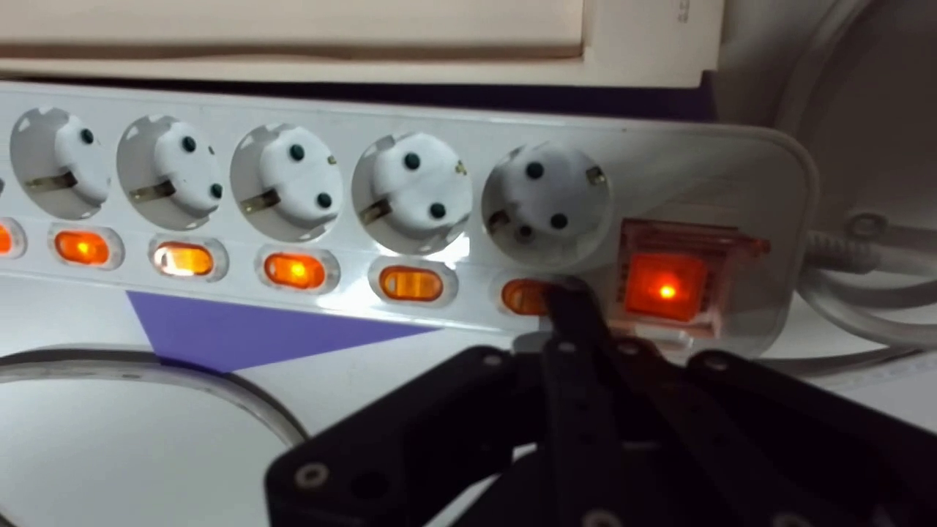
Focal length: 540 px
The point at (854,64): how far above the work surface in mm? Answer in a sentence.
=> Its height is 0 millimetres.
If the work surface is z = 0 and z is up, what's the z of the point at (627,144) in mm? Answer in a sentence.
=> Its height is 41 millimetres.
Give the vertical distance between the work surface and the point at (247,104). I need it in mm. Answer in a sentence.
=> It's 40 millimetres up.
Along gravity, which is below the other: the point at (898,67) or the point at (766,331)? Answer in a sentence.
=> It's the point at (898,67).
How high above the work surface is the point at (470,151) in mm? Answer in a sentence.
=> It's 40 millimetres up.
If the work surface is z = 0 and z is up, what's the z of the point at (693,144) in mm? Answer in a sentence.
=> Its height is 42 millimetres.
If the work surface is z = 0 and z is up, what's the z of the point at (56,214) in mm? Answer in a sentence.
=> It's 37 millimetres up.
